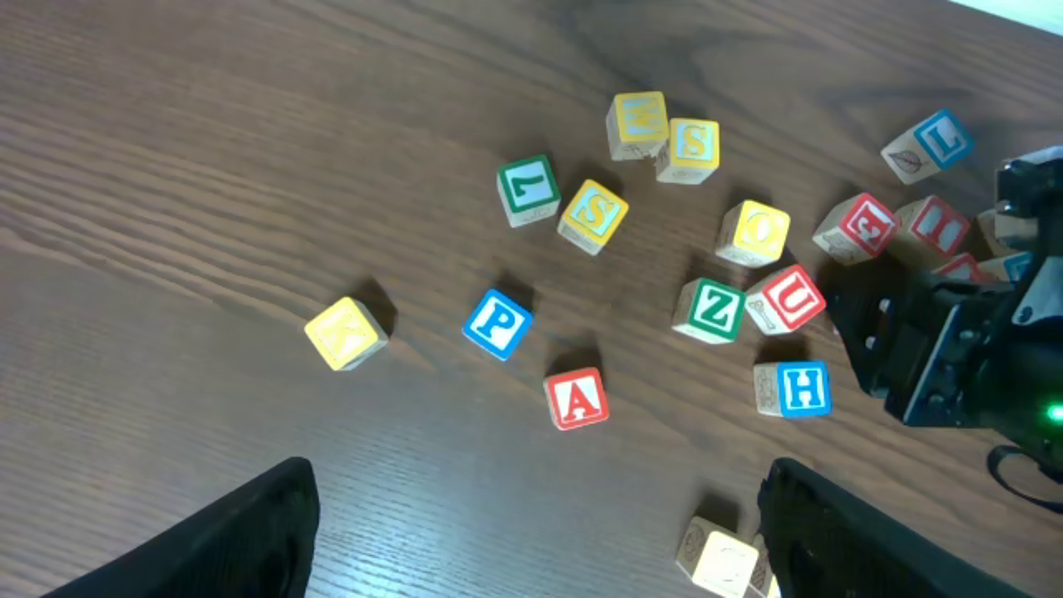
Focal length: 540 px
How wide is the yellow-topped cube seen at (636, 118) from the gripper's point of view in m?
Approx. 0.036 m

Give me the width of the yellow cube seen at (344, 333), please. Report lengths in m.
Approx. 0.033 m

